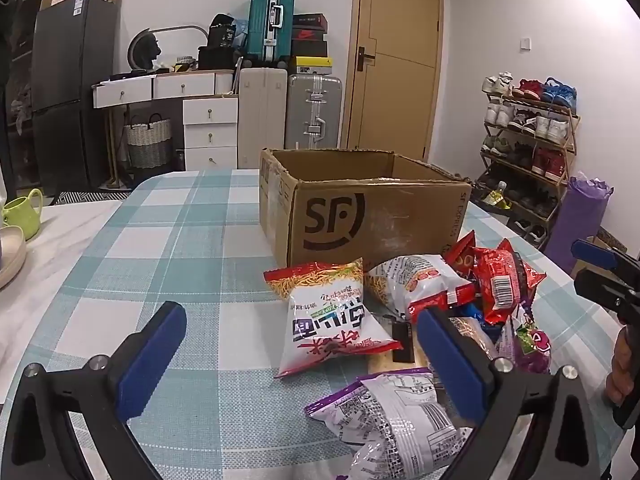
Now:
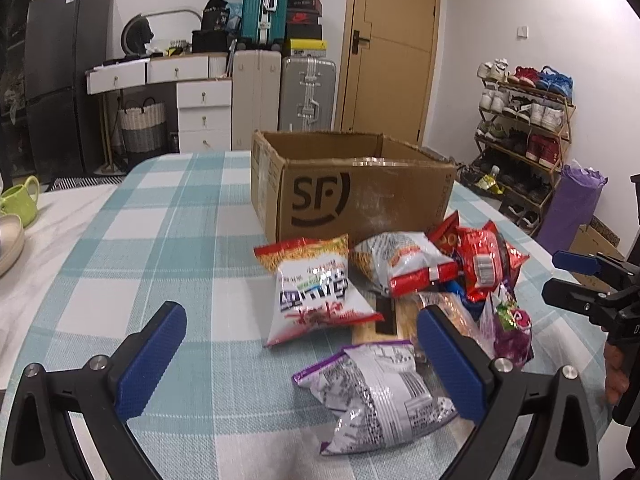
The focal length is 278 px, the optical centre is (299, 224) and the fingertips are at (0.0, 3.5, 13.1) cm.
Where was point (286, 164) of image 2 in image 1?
[299, 185]
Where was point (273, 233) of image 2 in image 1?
[284, 257]
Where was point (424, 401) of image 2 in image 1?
[447, 434]
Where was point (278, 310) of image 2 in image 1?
[291, 339]
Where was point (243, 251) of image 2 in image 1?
[252, 275]
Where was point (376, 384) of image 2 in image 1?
[396, 417]
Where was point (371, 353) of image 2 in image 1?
[389, 383]
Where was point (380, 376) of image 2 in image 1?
[400, 408]
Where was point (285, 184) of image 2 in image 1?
[297, 205]
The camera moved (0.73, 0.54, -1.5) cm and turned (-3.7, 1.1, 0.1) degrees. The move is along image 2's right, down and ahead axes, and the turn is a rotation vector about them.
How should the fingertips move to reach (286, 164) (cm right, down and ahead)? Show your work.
Match in image 1: (299, 185)
Lens distortion: small
Without the rotation = (299, 185) rotated by (3.7, -1.1, -0.1) degrees = (294, 166)
Shift in x = 294 - 286 = 8 px, too small to triangulate
Estimated depth ≈ 26.9 cm
Right of the camera = (x - centre x) × depth / focal length = (286 - 299) × 26.9 / 278 = -1.3 cm
Down from the camera = (y - centre y) × depth / focal length = (164 - 224) × 26.9 / 278 = -5.8 cm
Offset = (right, down, depth) - fingertips = (-1.3, -5.8, 26.9) - (0.0, 3.5, 13.1) = (-1.3, -9.3, 13.8) cm
Would the fingertips close on that exact spot? no
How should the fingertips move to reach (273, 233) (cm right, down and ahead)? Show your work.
Match in image 1: (284, 257)
Lens distortion: small
Without the rotation = (284, 257) rotated by (3.7, -1.1, -0.1) degrees = (279, 239)
Shift in x = 279 - 273 = 6 px, too small to triangulate
Estimated depth ≈ 32.1 cm
Right of the camera = (x - centre x) × depth / focal length = (273 - 299) × 32.1 / 278 = -3.0 cm
Down from the camera = (y - centre y) × depth / focal length = (233 - 224) × 32.1 / 278 = 1.0 cm
Offset = (right, down, depth) - fingertips = (-3.0, 1.0, 32.1) - (0.0, 3.5, 13.1) = (-3.0, -2.5, 19.0) cm
Would the fingertips close on that exact spot? no
